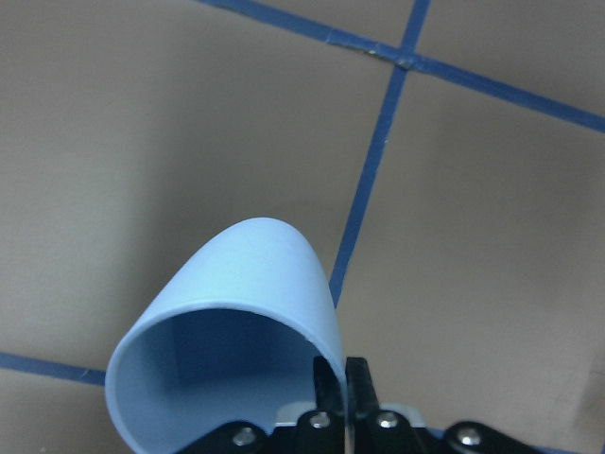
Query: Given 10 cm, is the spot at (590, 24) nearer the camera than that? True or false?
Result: False
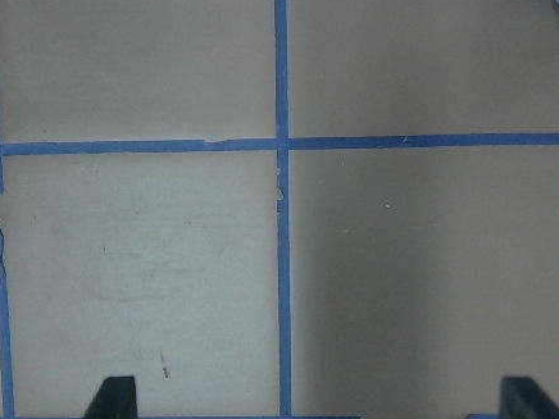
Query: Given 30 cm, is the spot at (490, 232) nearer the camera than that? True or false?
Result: False
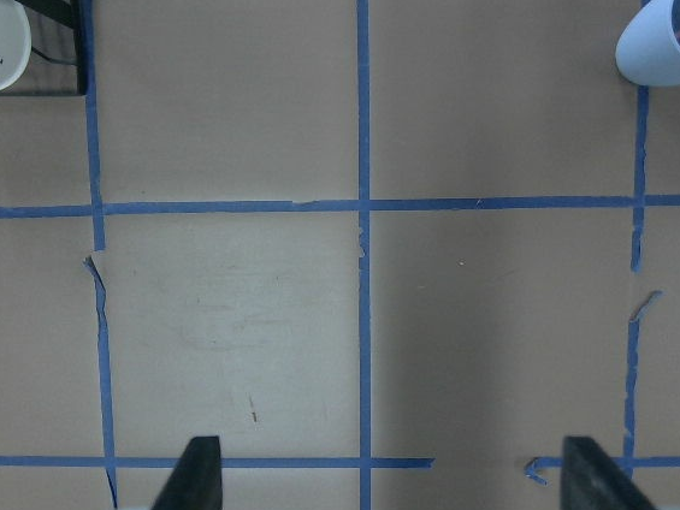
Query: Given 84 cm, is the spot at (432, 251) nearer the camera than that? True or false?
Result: True
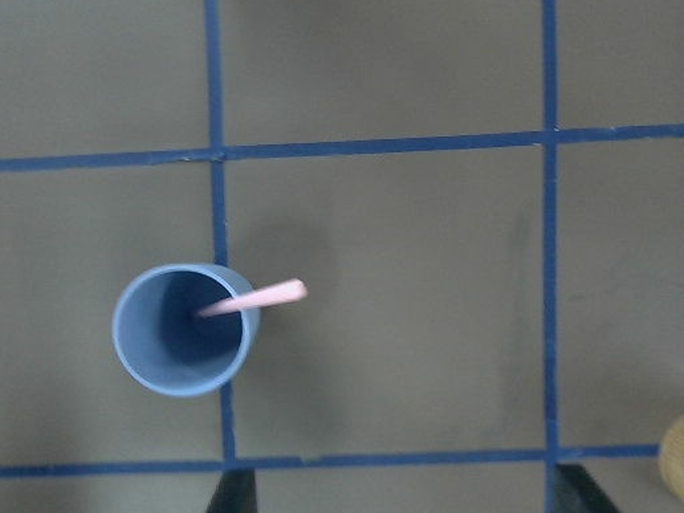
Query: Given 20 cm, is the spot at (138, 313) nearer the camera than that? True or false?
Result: False
